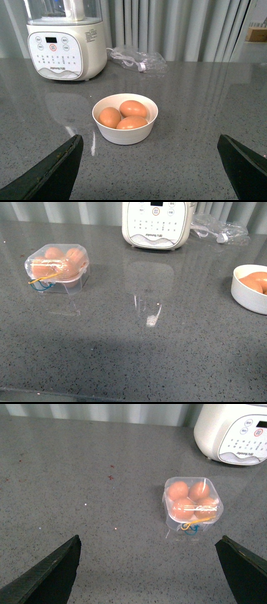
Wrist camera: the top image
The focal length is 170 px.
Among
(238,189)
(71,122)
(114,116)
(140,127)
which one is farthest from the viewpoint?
(71,122)

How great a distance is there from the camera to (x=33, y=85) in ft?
1.658

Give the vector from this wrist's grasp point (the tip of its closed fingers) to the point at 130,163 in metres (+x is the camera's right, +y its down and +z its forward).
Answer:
(-0.013, 0.071, 0.155)

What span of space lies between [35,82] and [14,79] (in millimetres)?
90

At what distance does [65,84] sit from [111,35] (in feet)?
1.009

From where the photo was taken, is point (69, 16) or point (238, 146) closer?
point (238, 146)

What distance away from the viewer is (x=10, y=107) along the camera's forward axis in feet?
1.305

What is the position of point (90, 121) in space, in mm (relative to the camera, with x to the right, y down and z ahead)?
(-91, 40, 346)

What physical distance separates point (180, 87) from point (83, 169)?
0.353 metres

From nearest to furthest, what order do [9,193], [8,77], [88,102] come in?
[9,193] < [88,102] < [8,77]

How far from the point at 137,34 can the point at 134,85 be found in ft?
0.936

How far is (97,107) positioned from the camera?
1.024 feet

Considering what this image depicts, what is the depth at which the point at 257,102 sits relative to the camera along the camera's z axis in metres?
0.411

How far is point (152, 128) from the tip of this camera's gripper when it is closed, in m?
0.231

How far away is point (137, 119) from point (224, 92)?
31.0 cm

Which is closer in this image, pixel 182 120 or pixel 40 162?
pixel 40 162

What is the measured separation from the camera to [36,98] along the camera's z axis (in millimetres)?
431

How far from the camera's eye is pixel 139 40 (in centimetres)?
68.9

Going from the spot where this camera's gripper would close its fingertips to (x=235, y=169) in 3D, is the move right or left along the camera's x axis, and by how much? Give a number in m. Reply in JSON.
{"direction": "right", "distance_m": 0.045}

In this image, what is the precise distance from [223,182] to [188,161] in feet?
0.171

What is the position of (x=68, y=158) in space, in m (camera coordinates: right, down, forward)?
(-0.032, 0.028, 0.081)

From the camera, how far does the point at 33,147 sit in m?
0.283

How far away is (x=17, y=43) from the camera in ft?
2.430

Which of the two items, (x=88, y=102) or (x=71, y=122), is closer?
(x=71, y=122)

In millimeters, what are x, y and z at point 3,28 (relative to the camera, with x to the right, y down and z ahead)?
(-556, -314, 703)

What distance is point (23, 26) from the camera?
68.5cm

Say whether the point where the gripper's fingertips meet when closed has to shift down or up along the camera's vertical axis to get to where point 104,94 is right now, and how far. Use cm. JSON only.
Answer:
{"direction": "up", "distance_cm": 4.4}
